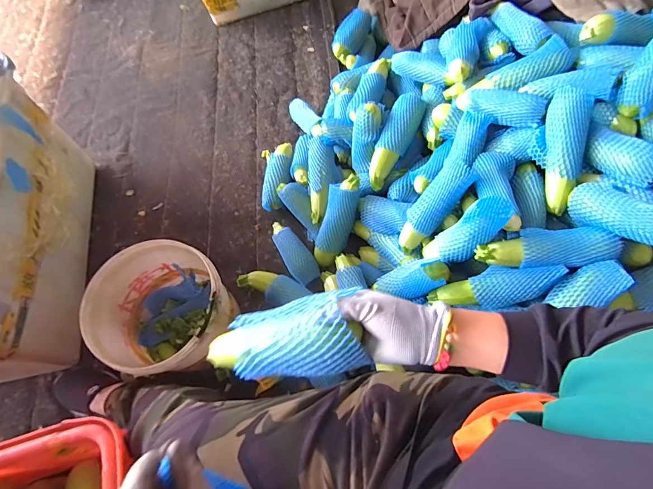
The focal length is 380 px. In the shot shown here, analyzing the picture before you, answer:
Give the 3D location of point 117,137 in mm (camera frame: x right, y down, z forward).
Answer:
(-651, -337, 1256)

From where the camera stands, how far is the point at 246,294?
99.5cm

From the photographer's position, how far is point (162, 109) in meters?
1.285

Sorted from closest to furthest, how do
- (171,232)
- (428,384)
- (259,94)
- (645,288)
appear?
(428,384), (645,288), (171,232), (259,94)

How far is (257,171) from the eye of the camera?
3.775 feet

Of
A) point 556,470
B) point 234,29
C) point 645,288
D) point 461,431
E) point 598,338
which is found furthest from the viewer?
point 234,29

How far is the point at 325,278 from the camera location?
3.150ft

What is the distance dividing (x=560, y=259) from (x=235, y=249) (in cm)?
77.9

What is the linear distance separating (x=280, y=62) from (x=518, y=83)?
2.766 ft

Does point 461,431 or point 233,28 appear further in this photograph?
point 233,28

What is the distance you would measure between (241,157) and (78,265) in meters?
0.512

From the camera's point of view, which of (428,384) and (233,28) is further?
(233,28)

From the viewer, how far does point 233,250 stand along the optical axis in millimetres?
1059

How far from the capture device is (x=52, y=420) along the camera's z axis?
3.026 feet

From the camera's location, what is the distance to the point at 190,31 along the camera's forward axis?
1419 millimetres

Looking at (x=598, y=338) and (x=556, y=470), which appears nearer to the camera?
(x=556, y=470)

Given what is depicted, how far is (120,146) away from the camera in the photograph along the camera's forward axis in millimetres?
1241

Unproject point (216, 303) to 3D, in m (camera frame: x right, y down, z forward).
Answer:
(-0.215, 0.118, 0.777)

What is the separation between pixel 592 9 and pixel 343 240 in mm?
816

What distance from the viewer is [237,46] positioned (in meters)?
1.394

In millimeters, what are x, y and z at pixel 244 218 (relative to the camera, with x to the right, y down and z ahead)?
(-227, -73, 1100)

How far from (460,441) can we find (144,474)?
0.313 metres

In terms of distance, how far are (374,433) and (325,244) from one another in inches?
21.58
